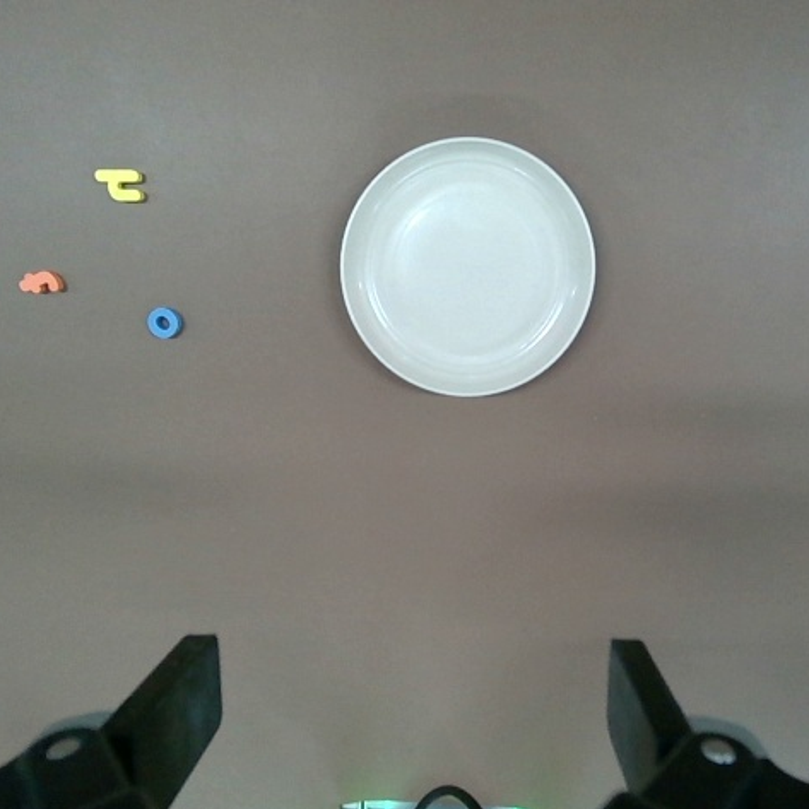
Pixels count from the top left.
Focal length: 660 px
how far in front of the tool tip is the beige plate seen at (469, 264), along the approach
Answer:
Approx. 0.388 meters.
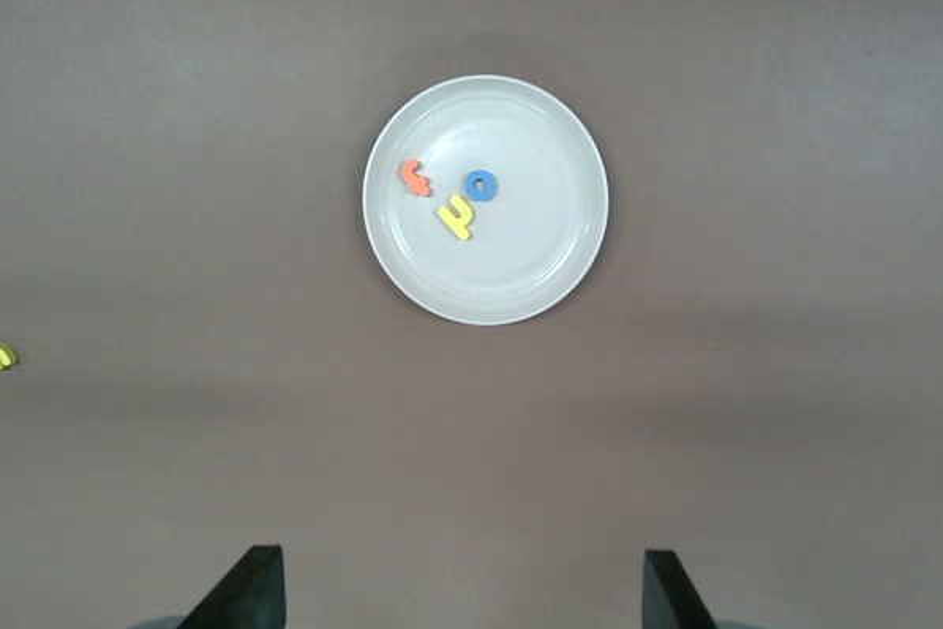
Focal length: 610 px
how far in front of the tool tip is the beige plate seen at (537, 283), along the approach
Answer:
Approx. 0.370 meters.
